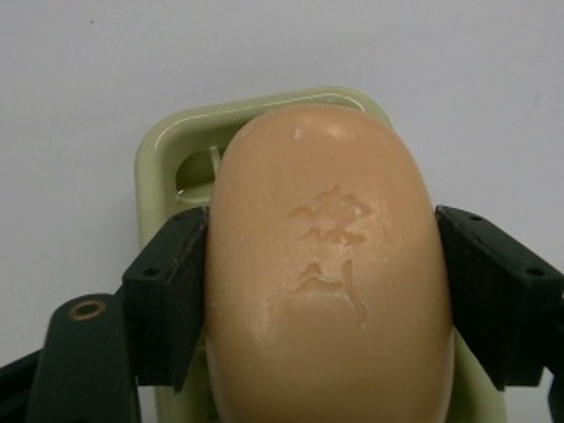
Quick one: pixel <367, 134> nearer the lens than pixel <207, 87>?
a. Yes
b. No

a.

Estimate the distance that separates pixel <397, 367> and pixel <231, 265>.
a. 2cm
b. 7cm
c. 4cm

c.

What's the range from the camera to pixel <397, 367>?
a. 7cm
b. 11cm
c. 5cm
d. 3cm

a.

